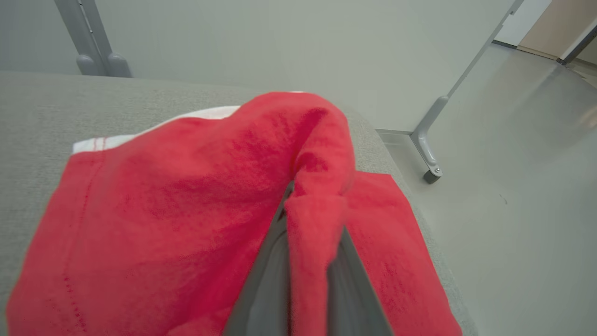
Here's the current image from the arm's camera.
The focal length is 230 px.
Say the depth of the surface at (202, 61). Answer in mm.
579 mm.
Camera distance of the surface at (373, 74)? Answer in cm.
65.5 cm.
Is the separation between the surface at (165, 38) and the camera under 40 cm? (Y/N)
N.
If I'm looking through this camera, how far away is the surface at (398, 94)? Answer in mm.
719 mm.
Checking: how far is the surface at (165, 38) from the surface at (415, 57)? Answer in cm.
64.1 cm.
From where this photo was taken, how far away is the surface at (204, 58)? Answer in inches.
22.5 in.
